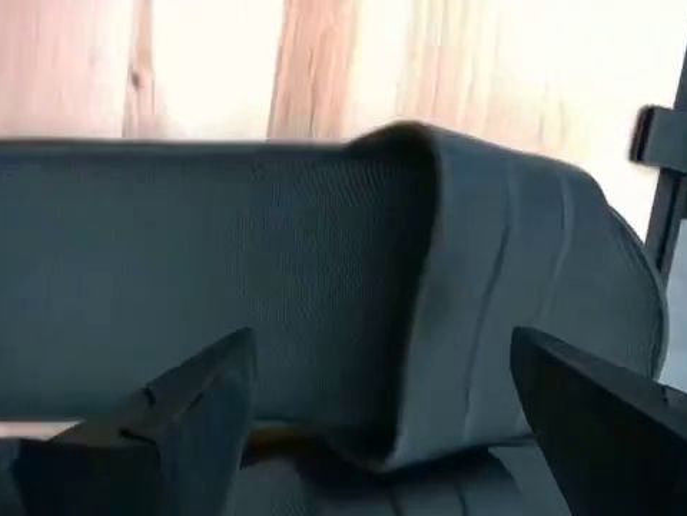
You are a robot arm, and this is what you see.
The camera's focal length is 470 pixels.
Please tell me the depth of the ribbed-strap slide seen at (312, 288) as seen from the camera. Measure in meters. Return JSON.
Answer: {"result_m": 0.163}
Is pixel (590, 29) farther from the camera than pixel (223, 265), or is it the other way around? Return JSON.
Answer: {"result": "pixel (590, 29)"}
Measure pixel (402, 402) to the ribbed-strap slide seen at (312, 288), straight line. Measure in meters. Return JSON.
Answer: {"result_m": 0.049}
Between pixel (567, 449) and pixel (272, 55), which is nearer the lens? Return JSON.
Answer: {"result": "pixel (567, 449)"}
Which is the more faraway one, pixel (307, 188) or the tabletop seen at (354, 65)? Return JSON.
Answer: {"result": "tabletop seen at (354, 65)"}
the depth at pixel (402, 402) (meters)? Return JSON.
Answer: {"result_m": 0.146}
